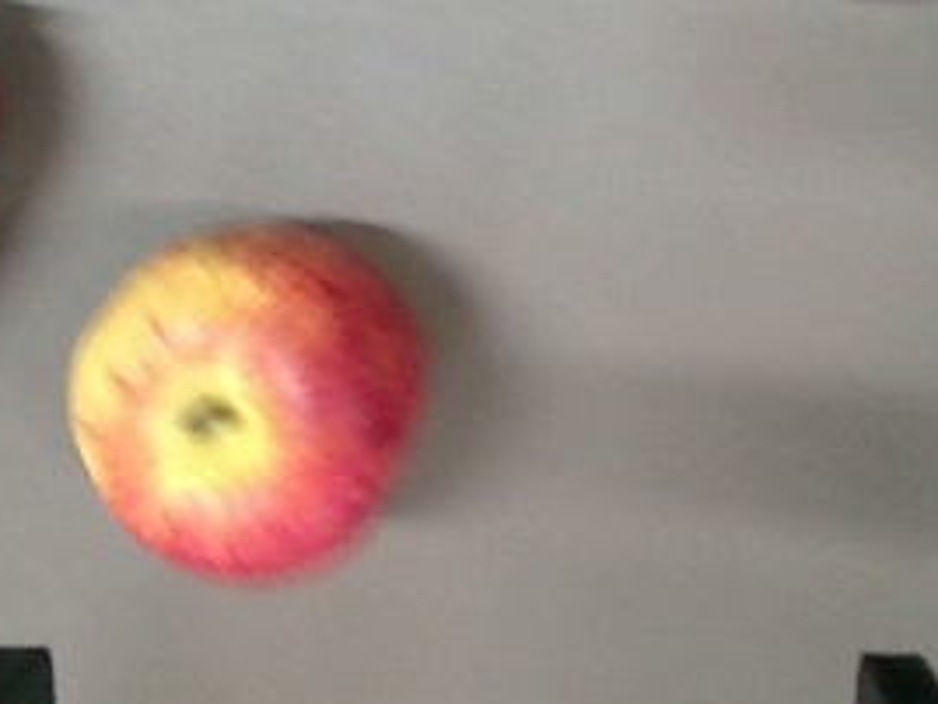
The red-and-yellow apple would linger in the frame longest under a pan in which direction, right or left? left
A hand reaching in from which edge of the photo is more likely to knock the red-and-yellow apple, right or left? left
